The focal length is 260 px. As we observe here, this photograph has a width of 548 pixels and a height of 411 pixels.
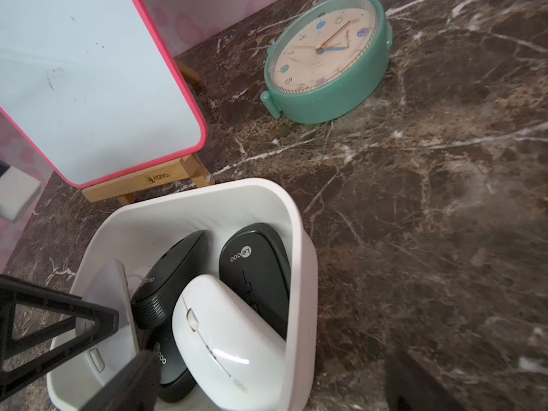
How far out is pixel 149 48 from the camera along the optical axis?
22.7cm

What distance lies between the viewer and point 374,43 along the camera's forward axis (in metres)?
0.238

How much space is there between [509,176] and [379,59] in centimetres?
13.9

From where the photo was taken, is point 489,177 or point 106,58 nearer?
point 489,177

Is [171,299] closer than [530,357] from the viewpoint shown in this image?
No

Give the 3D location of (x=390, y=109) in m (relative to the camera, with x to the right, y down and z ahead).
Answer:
(0.105, -0.081, 0.246)

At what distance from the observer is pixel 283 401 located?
0.127 meters

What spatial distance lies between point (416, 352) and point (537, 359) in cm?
5.5

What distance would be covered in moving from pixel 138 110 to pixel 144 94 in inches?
0.83

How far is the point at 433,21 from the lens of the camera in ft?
0.865

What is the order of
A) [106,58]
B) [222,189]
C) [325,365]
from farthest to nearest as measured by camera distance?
[106,58], [222,189], [325,365]

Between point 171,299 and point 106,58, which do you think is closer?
point 171,299

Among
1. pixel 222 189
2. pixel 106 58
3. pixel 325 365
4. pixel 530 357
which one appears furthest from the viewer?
pixel 106 58

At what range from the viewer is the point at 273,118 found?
1.048ft

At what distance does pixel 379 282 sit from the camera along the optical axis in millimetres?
190

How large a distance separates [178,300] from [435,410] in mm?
177

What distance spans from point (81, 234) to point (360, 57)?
479mm

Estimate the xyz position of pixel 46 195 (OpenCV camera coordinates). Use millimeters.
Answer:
(-522, -20, 592)

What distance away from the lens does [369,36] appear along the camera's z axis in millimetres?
243

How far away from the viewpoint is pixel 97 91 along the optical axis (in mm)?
270

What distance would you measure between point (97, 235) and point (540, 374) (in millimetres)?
352

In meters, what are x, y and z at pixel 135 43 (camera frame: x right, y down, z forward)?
(-0.119, -0.128, 0.228)

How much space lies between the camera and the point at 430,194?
198 millimetres
